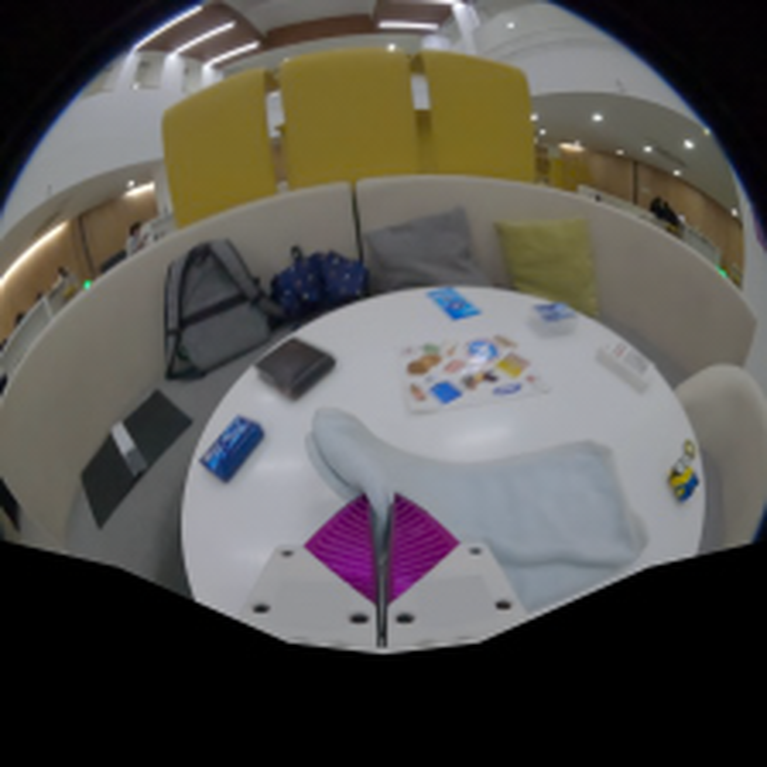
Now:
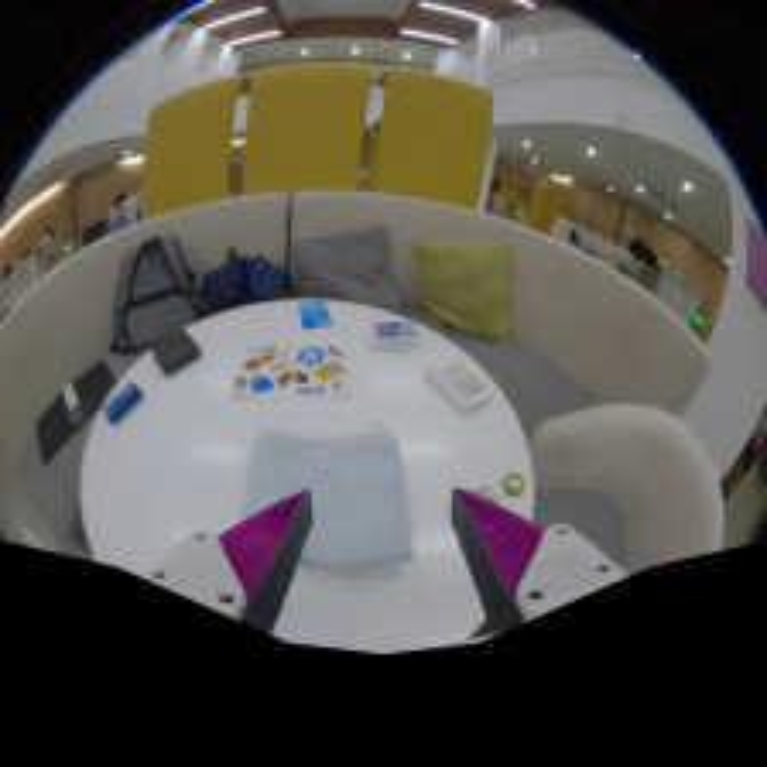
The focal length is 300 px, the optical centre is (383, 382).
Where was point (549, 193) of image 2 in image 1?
[563, 162]
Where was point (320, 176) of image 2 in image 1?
[378, 162]
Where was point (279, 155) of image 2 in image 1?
[328, 144]
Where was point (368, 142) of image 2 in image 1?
[420, 124]
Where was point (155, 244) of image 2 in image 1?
[205, 251]
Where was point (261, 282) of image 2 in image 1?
[341, 279]
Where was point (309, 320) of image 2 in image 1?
[452, 310]
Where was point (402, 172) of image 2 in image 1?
[460, 153]
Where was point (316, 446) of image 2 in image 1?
[554, 453]
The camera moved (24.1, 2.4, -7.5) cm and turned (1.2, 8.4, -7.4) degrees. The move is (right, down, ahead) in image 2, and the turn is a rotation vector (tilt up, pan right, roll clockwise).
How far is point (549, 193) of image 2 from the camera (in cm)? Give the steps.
Same point in image 1: (563, 162)
Lens distortion: too large to triangulate
Estimated depth ~ 632.1 cm
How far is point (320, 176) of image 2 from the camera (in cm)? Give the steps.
Same point in image 1: (378, 162)
Lens distortion: too large to triangulate
Estimated depth ~ 112.6 cm
